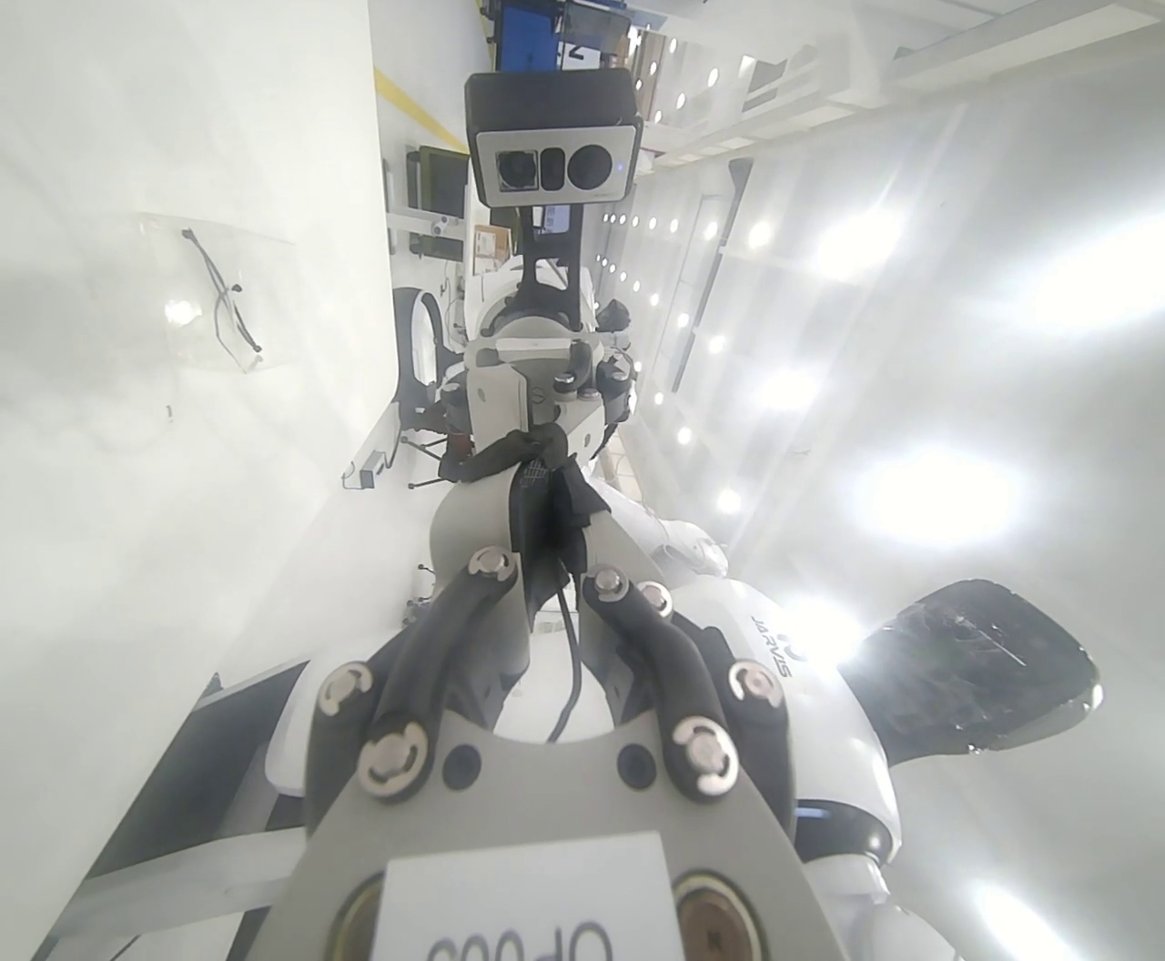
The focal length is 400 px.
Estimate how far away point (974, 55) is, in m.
3.855
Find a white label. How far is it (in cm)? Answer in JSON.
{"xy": [596, 899], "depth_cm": 4.6}
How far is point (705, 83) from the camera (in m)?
5.569
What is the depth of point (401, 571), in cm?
383.9
